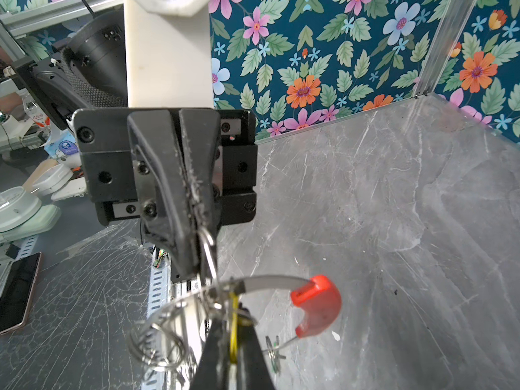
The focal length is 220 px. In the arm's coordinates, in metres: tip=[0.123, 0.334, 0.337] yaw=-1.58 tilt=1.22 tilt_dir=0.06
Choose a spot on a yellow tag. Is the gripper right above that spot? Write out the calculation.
Yellow tag: pixel (234, 328)
Going straight down, the gripper lands at: (227, 320)
Error right in the picture ~ 0.006 m
Error up in the picture ~ -0.008 m
Picture right, in the arm's axes = (cos(yaw), sin(yaw)) = (cos(-1.58), sin(-1.58)) = (-0.009, -1.000)
Picture up, in the arm's axes = (-sin(yaw), cos(yaw)) = (1.000, -0.009)
Move = error right * picture right + error up * picture up = 0.006 * (-0.009, -1.000) + (-0.008) * (1.000, -0.009) = (-0.008, -0.006) m
Target = tip + move = (0.123, 0.334) + (-0.008, -0.006) = (0.115, 0.328) m
Distance to move = sqrt((-0.008)**2 + (-0.006)**2) = 0.010 m
Lined up (within 0.02 m)? 0.010 < 0.02, so yes
